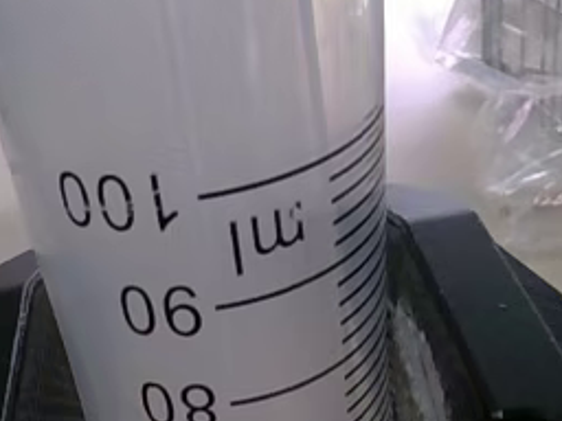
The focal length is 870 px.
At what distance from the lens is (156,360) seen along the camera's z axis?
0.072 metres

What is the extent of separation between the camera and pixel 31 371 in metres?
0.069

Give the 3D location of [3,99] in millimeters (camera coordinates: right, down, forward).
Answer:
(-22, -9, 67)

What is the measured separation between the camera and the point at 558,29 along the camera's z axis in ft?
1.314

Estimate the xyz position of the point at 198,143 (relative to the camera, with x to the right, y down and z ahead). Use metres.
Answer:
(-0.006, -0.005, 0.064)

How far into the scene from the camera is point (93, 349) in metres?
0.074

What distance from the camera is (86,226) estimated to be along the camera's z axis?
0.223 ft

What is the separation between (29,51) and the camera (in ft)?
0.207

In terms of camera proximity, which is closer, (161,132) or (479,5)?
(161,132)

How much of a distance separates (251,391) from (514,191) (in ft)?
0.988

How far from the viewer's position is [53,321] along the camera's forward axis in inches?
3.09

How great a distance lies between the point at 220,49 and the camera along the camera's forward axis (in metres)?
0.062

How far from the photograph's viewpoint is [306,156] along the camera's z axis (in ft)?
0.221

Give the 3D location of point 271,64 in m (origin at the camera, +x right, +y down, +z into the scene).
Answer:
(-0.001, -0.011, 0.064)

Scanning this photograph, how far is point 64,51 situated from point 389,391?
0.047m

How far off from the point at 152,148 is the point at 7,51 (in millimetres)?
14

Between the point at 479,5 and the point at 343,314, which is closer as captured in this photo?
the point at 343,314

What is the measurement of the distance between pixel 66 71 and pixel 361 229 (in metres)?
0.028
